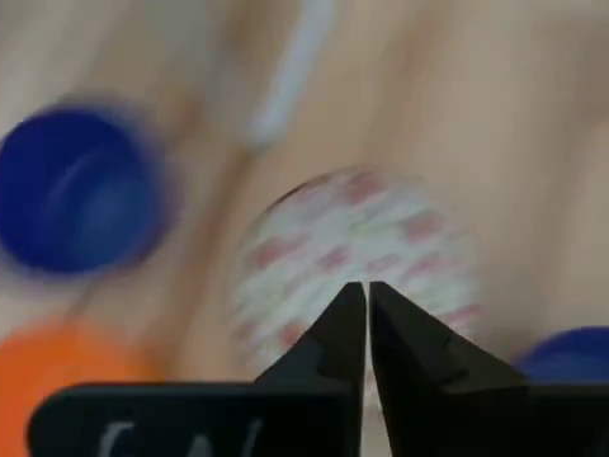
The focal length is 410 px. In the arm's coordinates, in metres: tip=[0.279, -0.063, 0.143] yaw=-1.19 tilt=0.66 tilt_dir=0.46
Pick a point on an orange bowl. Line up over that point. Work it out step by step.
Orange bowl: at (52, 356)
Spot straight below the gripper: (362, 338)
Gap right in the image: about -0.198 m
Gap up in the image: about -0.012 m
Image right, in the arm's axes = (cos(yaw), sin(yaw)) = (cos(-1.19), sin(-1.19)) = (0.372, -0.928)
Image up, in the arm's axes = (-sin(yaw), cos(yaw)) = (0.928, 0.372)
Move = gap right * image right + gap up * image up = -0.198 * (0.372, -0.928) + (-0.012) * (0.928, 0.372) = (-0.085, 0.179) m
New position = tip + move = (0.279, -0.063) + (-0.085, 0.179) = (0.194, 0.116) m
Length of the move = sqrt((-0.085)^2 + 0.179^2) = 0.198 m
Already lined up (within 0.02 m)? 0.198 >= 0.02, so no
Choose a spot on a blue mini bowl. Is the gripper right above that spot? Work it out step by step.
Blue mini bowl: at (75, 192)
Spot straight below the gripper: (362, 338)
Gap right in the image: about -0.205 m
Gap up in the image: about 0.101 m
Image right, in the arm's axes = (cos(yaw), sin(yaw)) = (cos(-1.19), sin(-1.19)) = (0.372, -0.928)
Image up, in the arm's axes = (-sin(yaw), cos(yaw)) = (0.928, 0.372)
Move = gap right * image right + gap up * image up = -0.205 * (0.372, -0.928) + 0.101 * (0.928, 0.372) = (0.017, 0.228) m
New position = tip + move = (0.279, -0.063) + (0.017, 0.228) = (0.296, 0.165) m
Length of the move = sqrt(0.017^2 + 0.228^2) = 0.229 m
Lined up (within 0.02 m)? 0.229 >= 0.02, so no
